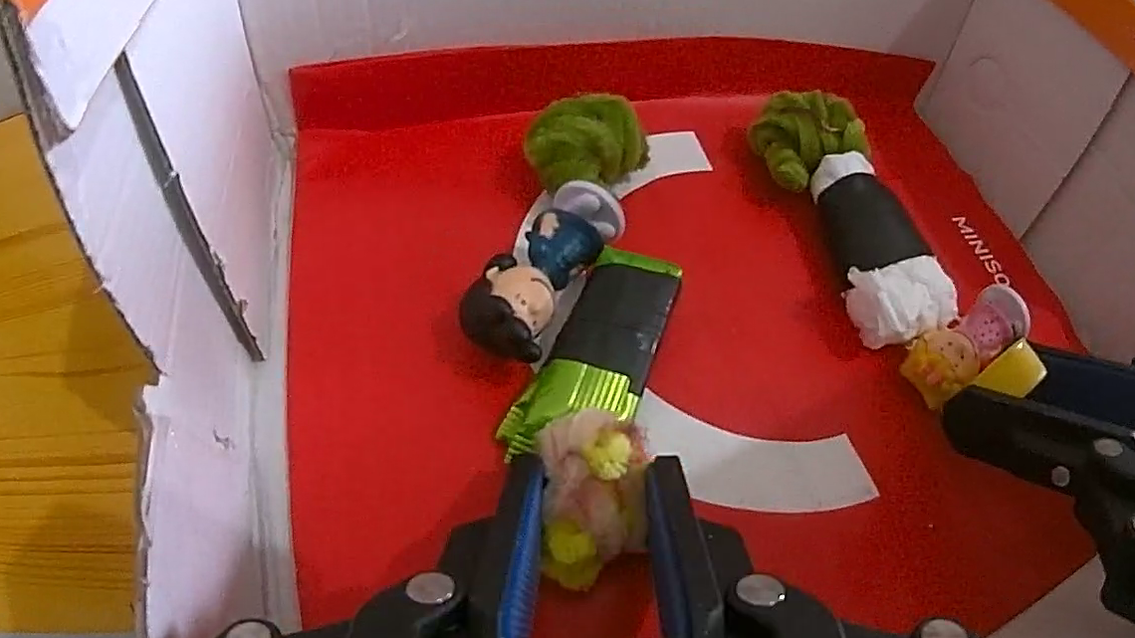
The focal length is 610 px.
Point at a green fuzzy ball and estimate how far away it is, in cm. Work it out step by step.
Position in the image: (583, 142)
Edge pixels: (523, 146), (647, 137)
Span in pixels = √((647 - 523)² + (146 - 137)²) = 124 px
True span ≈ 3.5 cm
Depth = focal length · true span / span in pixels = 610 · 3.5 / 124 = 17.2 cm
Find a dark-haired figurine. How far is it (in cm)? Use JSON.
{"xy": [519, 302], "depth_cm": 13.3}
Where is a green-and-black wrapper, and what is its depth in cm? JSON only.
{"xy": [604, 347], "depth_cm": 13.6}
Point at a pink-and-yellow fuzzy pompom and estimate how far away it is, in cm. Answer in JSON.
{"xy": [588, 477], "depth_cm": 11.3}
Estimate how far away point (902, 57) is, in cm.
21.6
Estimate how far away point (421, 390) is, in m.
0.138
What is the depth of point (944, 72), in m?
0.222
